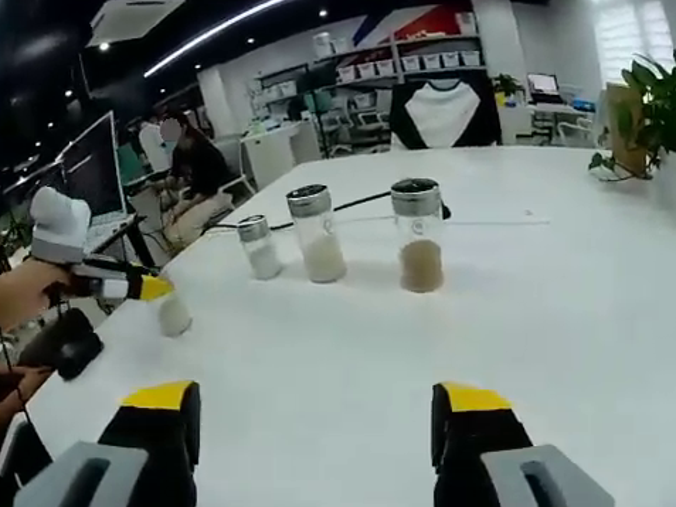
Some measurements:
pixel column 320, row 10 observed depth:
3.82m.
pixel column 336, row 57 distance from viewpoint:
4.26m.
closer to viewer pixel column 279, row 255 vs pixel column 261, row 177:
Pixel column 279, row 255.
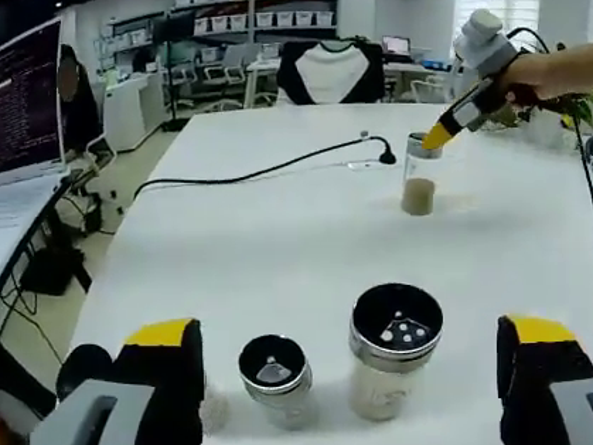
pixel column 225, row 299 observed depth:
0.33m.
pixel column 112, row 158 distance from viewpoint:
1.82m.
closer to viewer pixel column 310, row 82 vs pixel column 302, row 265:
Pixel column 302, row 265.
